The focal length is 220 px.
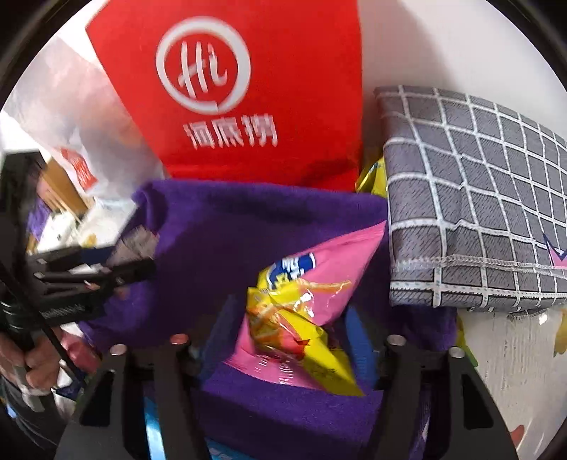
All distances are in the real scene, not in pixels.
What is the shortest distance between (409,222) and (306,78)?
0.118 meters

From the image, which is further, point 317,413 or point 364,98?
point 364,98

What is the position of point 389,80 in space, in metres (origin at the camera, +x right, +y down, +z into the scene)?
(0.118, -0.186, 0.182)

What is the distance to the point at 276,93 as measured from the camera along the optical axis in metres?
0.126

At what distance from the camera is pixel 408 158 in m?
0.148

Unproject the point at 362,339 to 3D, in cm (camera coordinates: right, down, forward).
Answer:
(3.0, 4.0, 7.8)

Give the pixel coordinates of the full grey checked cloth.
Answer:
(478,212)

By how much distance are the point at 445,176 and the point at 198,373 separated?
20.2 centimetres

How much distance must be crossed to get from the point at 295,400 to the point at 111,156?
33.0 cm

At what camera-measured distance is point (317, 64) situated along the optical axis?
0.102 meters

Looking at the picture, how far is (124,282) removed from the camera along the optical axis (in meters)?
0.130

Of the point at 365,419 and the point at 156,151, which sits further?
the point at 156,151

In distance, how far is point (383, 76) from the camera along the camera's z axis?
181mm

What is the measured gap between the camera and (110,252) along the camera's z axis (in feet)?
0.533

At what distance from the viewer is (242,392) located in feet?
0.445

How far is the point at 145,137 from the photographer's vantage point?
0.614 feet

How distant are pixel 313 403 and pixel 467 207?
18.6cm

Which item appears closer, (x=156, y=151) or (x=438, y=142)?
(x=438, y=142)
